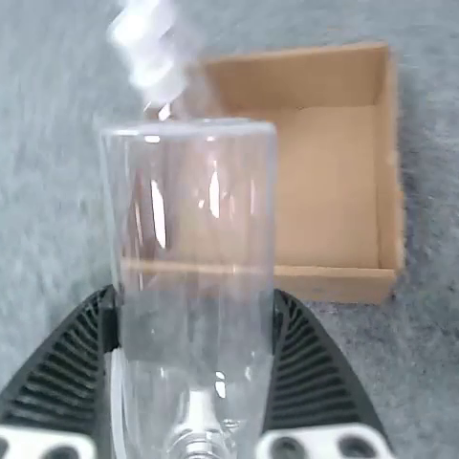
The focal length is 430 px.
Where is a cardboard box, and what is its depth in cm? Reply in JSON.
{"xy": [329, 181], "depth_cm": 30.9}
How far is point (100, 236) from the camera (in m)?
0.34
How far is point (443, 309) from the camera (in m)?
0.26
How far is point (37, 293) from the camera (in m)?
0.34
